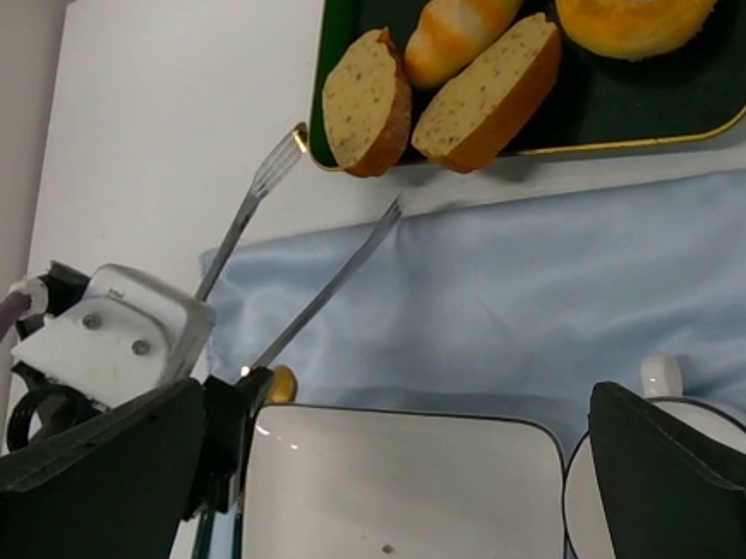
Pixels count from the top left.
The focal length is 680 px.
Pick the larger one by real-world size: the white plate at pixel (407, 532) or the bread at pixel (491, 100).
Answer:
The white plate.
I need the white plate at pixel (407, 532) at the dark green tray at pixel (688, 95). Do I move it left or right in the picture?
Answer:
Right.
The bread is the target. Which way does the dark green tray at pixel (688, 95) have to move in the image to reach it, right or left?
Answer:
Left.
